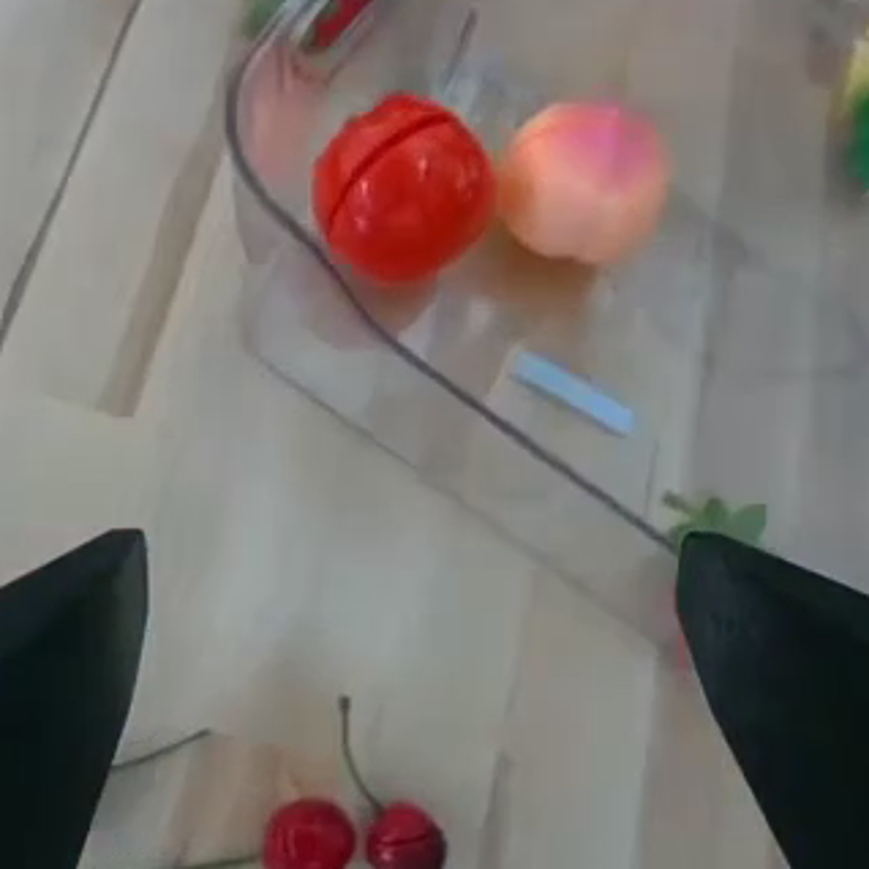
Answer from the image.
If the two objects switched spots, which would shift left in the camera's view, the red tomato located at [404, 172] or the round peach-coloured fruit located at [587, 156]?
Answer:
the round peach-coloured fruit
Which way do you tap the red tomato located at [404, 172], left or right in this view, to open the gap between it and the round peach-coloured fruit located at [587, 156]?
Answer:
left
